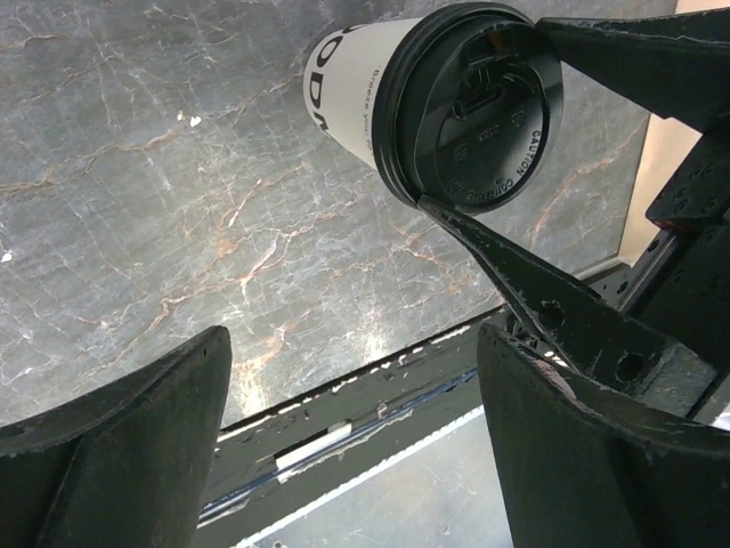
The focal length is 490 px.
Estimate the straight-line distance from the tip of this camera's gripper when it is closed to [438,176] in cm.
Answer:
8.5

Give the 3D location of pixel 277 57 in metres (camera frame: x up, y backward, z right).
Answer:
(0.116, -0.263, -0.047)

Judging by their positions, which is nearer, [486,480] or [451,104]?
[451,104]

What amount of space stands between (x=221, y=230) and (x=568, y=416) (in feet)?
0.780

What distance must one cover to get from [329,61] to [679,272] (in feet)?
0.600

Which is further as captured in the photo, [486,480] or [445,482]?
[486,480]

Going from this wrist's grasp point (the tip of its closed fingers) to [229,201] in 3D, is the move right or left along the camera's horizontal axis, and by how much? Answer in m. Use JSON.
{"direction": "left", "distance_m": 0.073}

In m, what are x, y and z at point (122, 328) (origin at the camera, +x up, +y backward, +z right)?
(-0.031, -0.275, -0.137)

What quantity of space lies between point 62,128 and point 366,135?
0.459 ft

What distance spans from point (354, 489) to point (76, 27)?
0.411 meters

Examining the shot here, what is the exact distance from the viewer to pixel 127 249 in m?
0.259

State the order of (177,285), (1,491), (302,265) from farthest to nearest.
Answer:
(302,265) → (177,285) → (1,491)

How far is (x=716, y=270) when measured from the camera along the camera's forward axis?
0.138 metres

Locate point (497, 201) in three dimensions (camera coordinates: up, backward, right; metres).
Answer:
(0.033, -0.224, 0.060)

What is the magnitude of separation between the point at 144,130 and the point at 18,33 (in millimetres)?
60

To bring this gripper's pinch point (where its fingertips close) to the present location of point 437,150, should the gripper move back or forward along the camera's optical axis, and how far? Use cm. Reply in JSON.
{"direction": "forward", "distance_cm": 4.4}

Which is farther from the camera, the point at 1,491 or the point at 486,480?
the point at 486,480

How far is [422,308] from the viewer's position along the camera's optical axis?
41.3cm

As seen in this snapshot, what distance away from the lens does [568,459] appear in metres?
0.086

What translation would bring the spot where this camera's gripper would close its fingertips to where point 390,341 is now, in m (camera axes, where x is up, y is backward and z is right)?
(-0.037, -0.258, 0.025)

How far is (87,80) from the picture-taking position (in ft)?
0.720

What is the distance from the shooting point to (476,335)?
1.544 ft

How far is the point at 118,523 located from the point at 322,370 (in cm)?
30.0

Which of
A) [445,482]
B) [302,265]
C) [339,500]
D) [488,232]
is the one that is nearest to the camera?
[488,232]

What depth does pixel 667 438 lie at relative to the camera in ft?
0.222

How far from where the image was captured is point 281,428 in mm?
376

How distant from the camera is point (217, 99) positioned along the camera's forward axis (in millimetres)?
255
